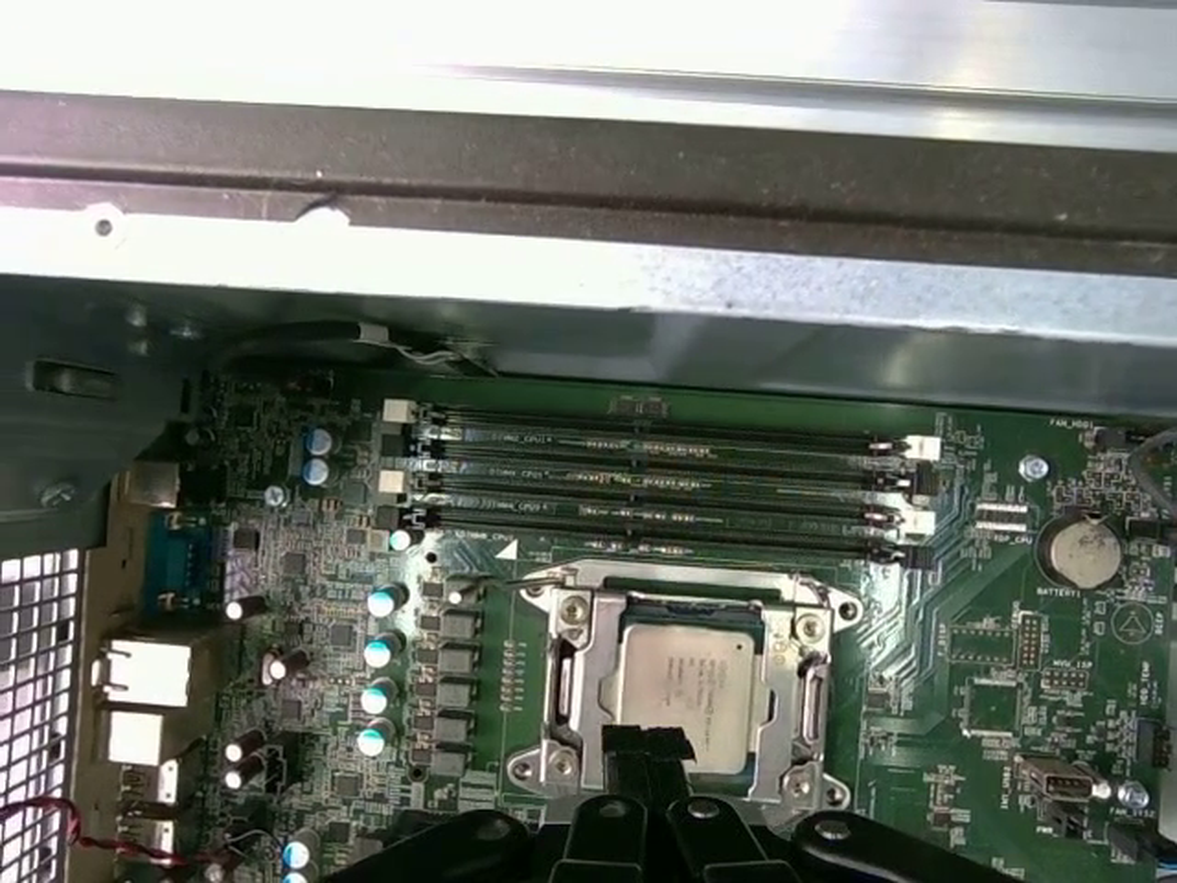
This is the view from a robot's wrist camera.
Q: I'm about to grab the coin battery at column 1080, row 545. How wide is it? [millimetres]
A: Around 23 mm
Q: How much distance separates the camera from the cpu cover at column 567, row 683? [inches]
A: Around 8.5 in
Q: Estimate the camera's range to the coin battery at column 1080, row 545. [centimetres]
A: Around 20.9 cm
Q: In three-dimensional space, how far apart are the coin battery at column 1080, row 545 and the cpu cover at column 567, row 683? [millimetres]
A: Around 154 mm
